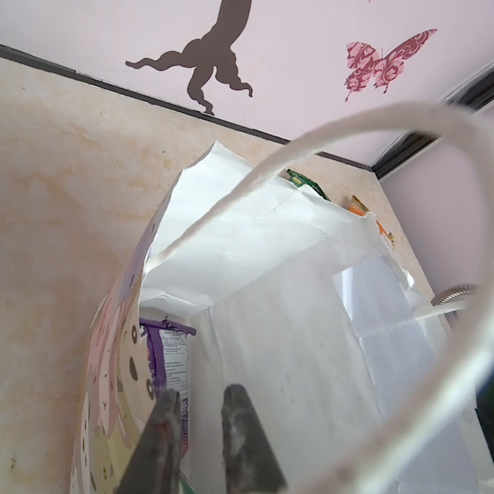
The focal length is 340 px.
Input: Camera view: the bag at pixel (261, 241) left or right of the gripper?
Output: right
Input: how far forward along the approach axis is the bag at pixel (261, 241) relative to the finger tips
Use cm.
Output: about 14.6 cm
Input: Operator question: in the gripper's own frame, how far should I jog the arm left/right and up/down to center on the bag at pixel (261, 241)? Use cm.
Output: right by 4.5 cm, down by 3.4 cm
